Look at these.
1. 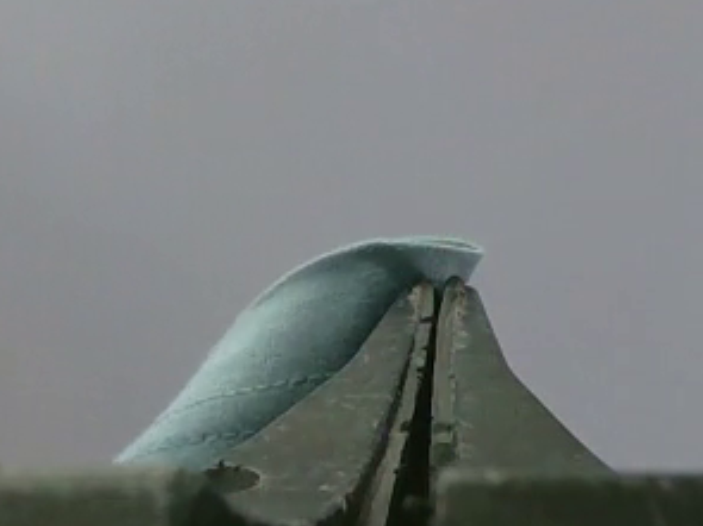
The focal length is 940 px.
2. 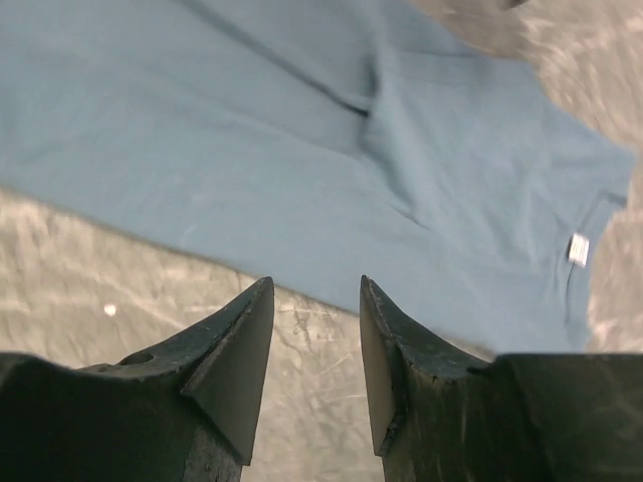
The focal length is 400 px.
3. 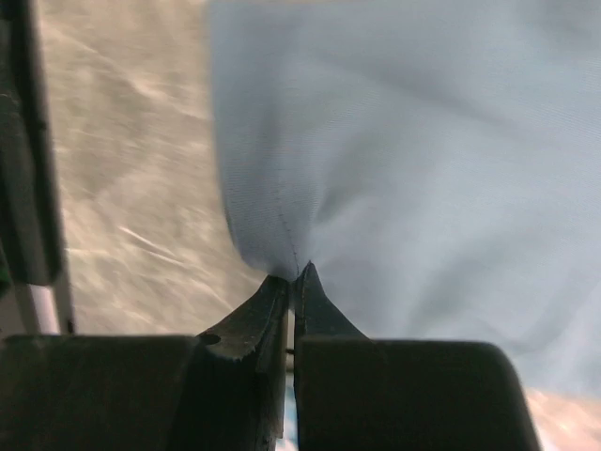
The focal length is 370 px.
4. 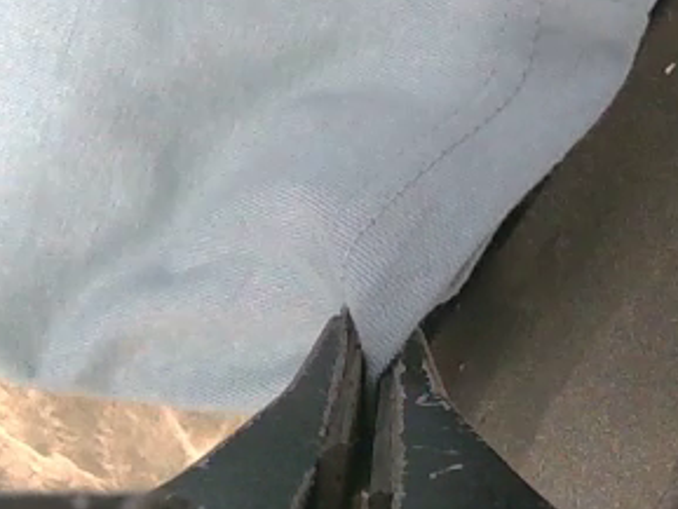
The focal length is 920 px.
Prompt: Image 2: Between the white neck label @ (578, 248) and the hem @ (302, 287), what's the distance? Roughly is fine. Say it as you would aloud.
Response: Twenty-nine centimetres

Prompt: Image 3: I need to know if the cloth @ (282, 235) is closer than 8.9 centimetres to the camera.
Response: No

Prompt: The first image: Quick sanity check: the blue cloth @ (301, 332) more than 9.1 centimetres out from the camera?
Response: Yes

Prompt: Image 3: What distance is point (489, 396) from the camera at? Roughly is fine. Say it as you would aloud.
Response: Three centimetres

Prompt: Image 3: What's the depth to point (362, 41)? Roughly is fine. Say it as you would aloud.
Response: Eleven centimetres

